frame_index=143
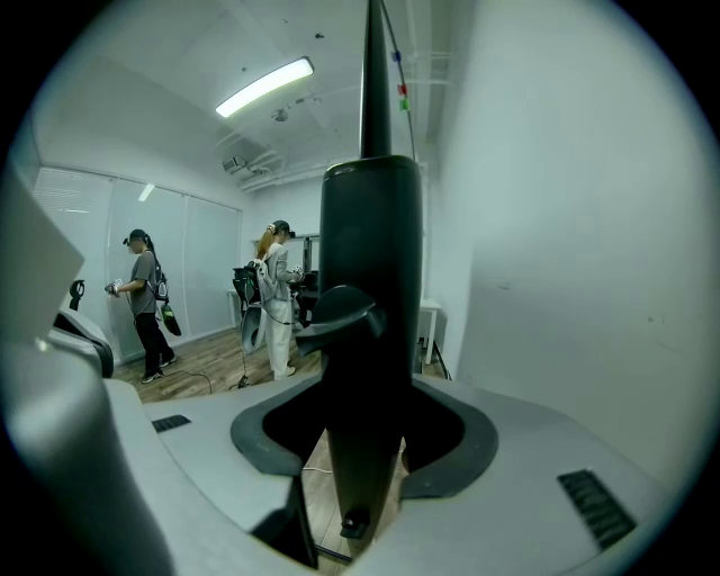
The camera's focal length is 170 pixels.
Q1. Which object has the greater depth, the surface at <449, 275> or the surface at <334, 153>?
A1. the surface at <334, 153>

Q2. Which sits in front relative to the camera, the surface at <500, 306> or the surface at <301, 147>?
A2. the surface at <500, 306>

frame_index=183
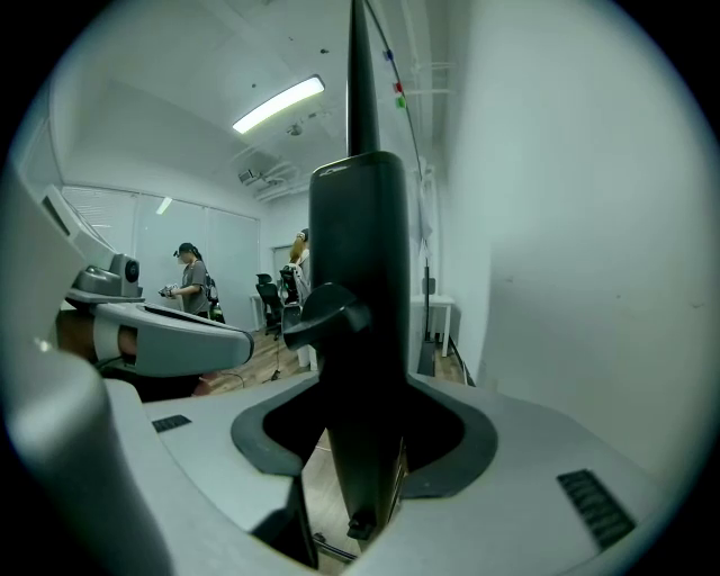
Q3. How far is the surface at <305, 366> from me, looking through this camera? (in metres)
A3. 2.01 m

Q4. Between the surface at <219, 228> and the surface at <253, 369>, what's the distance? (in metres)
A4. 2.54 m

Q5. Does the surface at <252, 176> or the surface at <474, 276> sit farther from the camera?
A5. the surface at <252, 176>

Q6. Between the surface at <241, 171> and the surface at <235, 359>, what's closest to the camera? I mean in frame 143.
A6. the surface at <235, 359>

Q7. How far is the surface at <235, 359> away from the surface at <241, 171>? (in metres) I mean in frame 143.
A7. 3.44 m

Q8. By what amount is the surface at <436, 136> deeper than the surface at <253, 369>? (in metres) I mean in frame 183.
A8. 0.57 m

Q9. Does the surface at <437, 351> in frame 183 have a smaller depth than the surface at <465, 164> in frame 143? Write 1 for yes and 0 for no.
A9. 0

